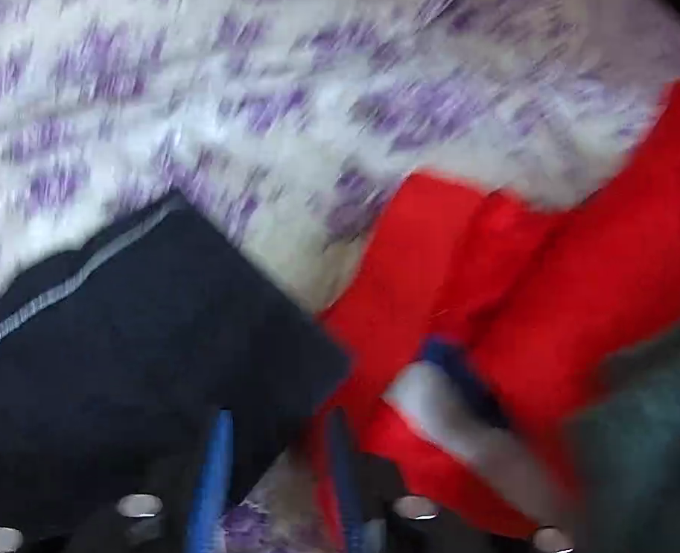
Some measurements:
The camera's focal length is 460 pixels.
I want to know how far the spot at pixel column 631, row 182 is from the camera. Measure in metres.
About 0.127 metres
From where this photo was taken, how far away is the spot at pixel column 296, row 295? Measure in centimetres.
About 19.2 centimetres
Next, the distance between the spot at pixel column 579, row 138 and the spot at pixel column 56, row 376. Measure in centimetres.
About 29.0 centimetres
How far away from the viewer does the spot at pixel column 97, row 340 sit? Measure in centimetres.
About 17.8 centimetres
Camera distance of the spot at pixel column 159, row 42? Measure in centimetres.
About 29.2 centimetres
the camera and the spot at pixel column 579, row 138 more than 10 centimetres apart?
Yes
